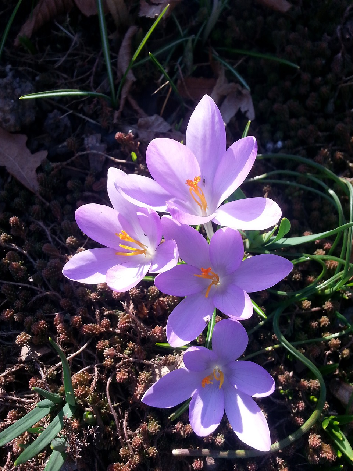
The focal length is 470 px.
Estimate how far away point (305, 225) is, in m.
0.245
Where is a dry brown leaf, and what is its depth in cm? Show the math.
Pixel: (124, 66)
Opposite edges: (118, 116), (129, 26)
Span in pixels = sqrt((129 - 118)^2 + (116 - 26)^2) = 91 px
Actual span ≈ 5.2 cm
Depth = focal length * actual span / span in pixels = 470 * 5.2 / 91 = 26.9 cm
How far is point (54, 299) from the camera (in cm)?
22.8
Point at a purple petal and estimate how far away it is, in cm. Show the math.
Pixel: (206, 137)
Opposite edges: (205, 94), (210, 182)
Span in pixels = sqrt((210 - 205)^2 + (182 - 94)^2) = 88 px
Actual span ≈ 3.3 cm
Depth = focal length * actual span / span in pixels = 470 * 3.3 / 88 = 17.6 cm
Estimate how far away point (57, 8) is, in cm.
27.7
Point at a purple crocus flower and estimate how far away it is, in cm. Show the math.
Pixel: (202, 176)
Opposite edges: (147, 159), (279, 208)
Span in pixels = sqrt((279 - 147)^2 + (208 - 159)^2) = 141 px
Actual span ≈ 5.3 cm
Depth = focal length * actual span / span in pixels = 470 * 5.3 / 141 = 17.7 cm
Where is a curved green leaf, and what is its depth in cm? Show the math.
Pixel: (45, 435)
Opposite edges: (17, 465), (72, 407)
Span in pixels = sqrt((72 - 17)^2 + (465 - 407)^2) = 80 px
Actual span ≈ 3.2 cm
Depth = focal length * actual span / span in pixels = 470 * 3.2 / 80 = 18.8 cm
